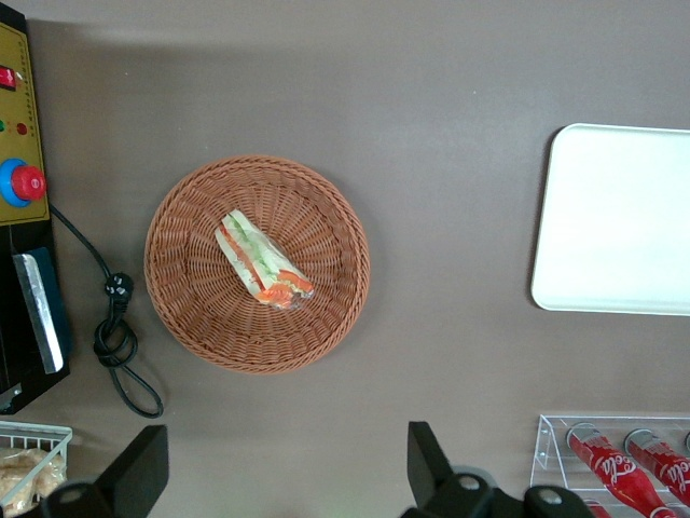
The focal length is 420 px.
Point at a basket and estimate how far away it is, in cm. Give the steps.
Location: (206, 324)
Endpoints: (145, 264), (370, 264)
Size in the image = 370 - 145 = 225 px
True size ≈ 29.9 cm
Distance = focal length · true size / size in the image = 420 · 29.9 / 225 = 55.8 cm
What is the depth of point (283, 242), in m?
0.58
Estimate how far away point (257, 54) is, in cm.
55.5
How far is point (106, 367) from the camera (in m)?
0.59
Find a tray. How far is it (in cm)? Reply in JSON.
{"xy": [615, 216], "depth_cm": 60.4}
